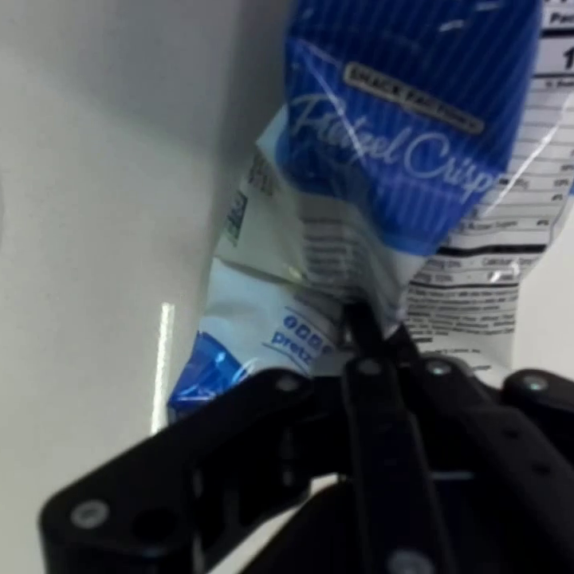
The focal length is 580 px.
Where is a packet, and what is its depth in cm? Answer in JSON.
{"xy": [403, 200], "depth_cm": 12.3}
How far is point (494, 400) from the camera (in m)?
0.122
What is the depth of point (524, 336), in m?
0.244
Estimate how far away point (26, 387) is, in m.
0.227
